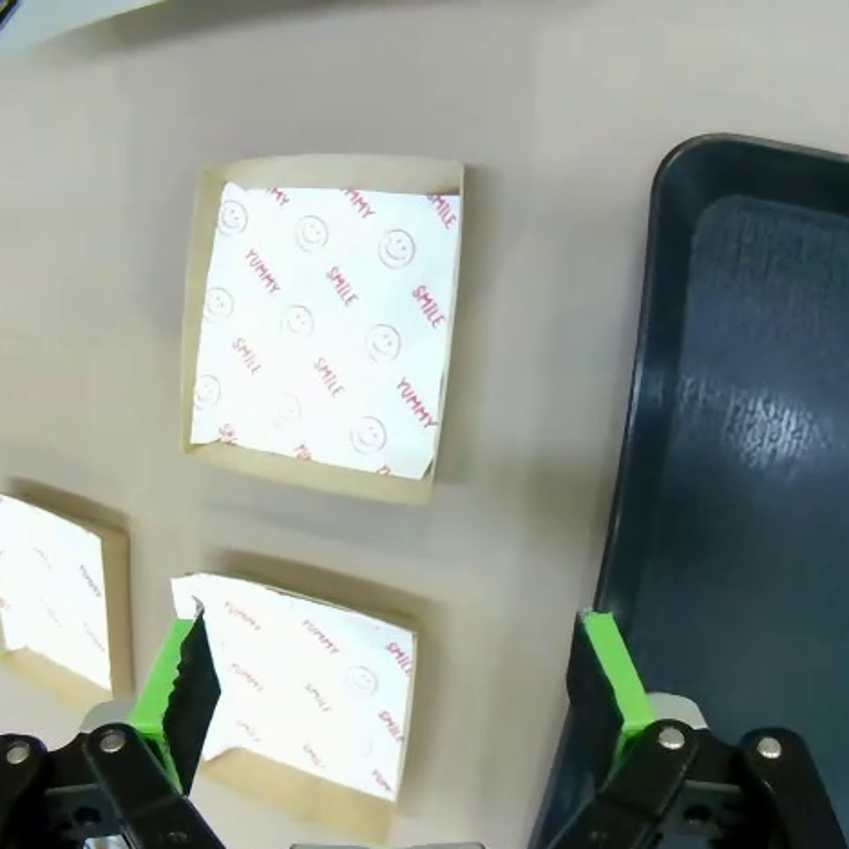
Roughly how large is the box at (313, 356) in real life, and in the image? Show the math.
True size ≈ 15.6 cm
Edge pixels: (301, 484), (334, 156)
Apparent size = √((334 - 301)² + (484 - 156)²) = 330 px
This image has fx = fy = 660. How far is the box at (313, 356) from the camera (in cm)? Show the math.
Distance from the camera = focal length · true size / apparent size = 660 · 15.6 / 330 = 31.2 cm
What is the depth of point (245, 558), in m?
0.35
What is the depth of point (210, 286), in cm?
31.9
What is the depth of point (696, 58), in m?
0.23
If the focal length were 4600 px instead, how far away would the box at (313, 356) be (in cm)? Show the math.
Distance from the camera = focal length · true size / apparent size = 4600 · 15.6 / 330 = 217.5 cm
